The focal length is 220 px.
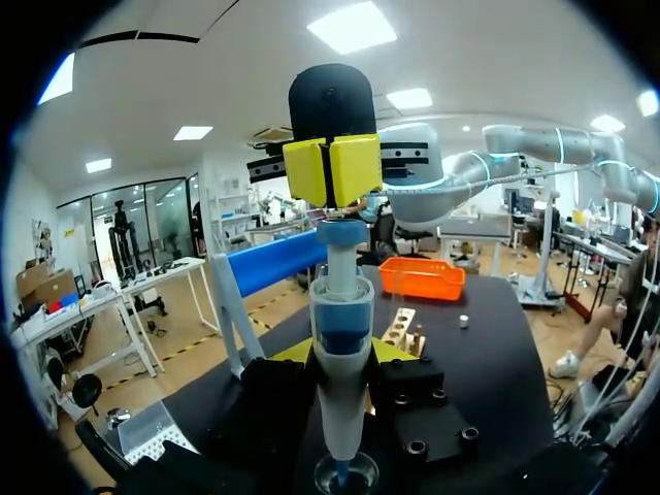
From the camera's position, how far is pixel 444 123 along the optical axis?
10.668 feet

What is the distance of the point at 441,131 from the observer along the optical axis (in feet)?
12.302

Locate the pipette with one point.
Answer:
(342, 352)

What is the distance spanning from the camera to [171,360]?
1.321m

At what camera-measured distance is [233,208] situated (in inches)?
181.58

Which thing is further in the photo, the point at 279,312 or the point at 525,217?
the point at 525,217

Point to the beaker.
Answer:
(345, 475)

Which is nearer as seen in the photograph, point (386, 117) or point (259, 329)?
point (259, 329)

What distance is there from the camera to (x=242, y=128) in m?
3.186

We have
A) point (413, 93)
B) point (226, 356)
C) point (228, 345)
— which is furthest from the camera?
point (413, 93)

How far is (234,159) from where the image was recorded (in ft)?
14.513

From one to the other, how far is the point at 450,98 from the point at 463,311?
3.354 metres

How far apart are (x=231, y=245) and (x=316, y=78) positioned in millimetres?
4768

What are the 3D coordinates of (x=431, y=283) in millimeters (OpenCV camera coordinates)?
(290, 80, 653)

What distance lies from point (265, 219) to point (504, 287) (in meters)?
5.316

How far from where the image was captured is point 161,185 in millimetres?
4051

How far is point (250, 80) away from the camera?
1.736 metres

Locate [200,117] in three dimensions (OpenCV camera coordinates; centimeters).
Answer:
(-208.7, -210.5, 226.2)

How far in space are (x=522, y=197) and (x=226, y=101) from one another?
597.6 centimetres
